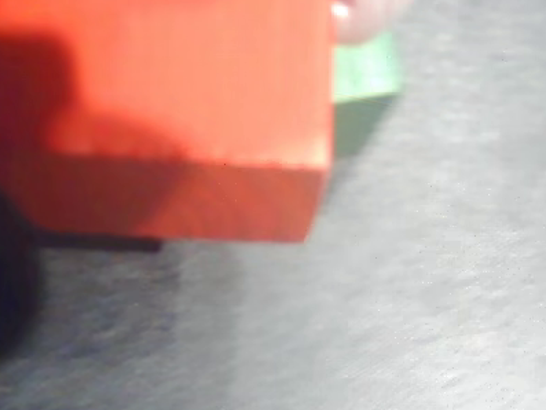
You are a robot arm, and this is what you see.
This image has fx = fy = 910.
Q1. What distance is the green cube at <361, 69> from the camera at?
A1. 14.0 centimetres

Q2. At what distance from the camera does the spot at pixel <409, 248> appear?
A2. 16.1 centimetres

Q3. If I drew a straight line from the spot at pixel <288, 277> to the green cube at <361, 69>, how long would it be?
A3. 3.9 centimetres

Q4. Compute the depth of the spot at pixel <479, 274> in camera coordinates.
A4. 16.0 centimetres

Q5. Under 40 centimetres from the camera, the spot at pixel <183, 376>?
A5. yes

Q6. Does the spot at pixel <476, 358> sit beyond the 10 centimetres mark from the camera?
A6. yes

